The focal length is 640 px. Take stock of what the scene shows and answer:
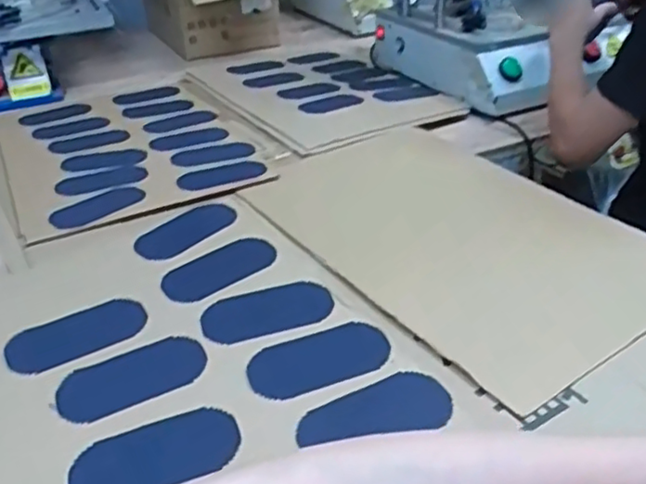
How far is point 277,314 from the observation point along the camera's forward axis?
0.636m

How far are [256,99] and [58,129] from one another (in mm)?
366

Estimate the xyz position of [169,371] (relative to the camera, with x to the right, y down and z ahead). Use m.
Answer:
(-0.140, 0.118, 0.581)

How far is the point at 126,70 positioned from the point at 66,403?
1.026m

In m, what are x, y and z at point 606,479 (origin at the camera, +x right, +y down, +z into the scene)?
(0.102, 0.086, 0.230)

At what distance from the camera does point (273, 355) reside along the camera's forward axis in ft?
1.962

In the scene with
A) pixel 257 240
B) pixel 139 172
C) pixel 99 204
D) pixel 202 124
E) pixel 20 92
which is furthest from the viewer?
pixel 20 92

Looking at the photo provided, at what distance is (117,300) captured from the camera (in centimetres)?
66.2

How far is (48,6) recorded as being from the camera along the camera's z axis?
1241mm

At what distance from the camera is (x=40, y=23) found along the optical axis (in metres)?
1.234

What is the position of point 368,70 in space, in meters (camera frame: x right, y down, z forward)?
(0.098, -0.368, 1.363)

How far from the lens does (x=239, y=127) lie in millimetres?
1111

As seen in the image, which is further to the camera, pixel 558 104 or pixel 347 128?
pixel 347 128

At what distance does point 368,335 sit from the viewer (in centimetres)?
60.4

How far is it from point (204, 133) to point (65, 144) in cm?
23.4

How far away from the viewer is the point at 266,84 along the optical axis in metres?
1.283

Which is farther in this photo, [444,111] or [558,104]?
[444,111]

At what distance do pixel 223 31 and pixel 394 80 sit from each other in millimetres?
494

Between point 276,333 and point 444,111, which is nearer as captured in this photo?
point 276,333

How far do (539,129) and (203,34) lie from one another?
82.8 centimetres

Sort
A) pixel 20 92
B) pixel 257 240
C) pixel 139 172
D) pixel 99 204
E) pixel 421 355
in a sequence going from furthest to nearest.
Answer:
1. pixel 20 92
2. pixel 139 172
3. pixel 99 204
4. pixel 257 240
5. pixel 421 355

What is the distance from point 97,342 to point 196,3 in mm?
1017

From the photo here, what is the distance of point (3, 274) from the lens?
735 millimetres
